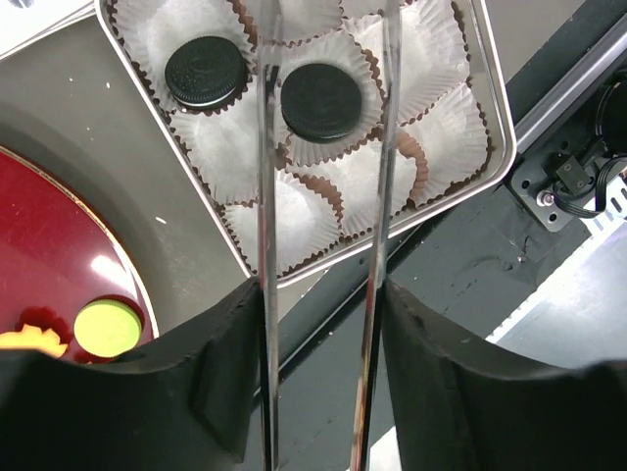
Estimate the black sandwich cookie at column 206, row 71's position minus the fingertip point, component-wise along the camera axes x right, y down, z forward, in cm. (-6.3, -11.0, 6.1)
